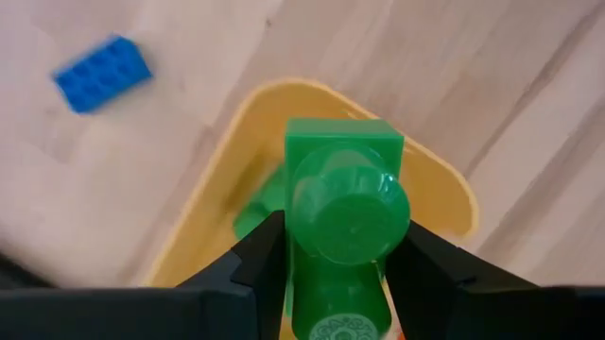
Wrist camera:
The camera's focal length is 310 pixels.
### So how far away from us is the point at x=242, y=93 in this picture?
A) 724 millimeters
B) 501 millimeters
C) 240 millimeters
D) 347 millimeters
C

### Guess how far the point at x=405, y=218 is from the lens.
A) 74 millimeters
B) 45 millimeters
A

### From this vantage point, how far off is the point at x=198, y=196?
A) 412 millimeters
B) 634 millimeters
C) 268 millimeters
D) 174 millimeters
D

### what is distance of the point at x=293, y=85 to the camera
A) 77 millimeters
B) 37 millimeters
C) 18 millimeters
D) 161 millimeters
D

